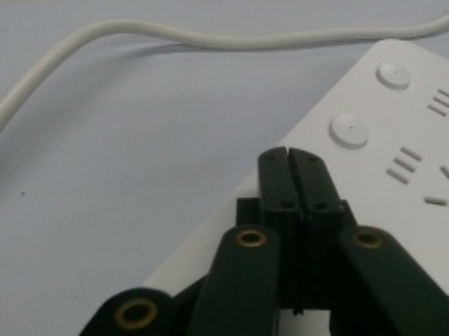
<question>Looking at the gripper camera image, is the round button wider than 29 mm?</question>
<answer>no</answer>
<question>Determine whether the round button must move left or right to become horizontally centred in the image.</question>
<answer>left</answer>
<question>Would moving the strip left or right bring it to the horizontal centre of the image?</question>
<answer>left</answer>
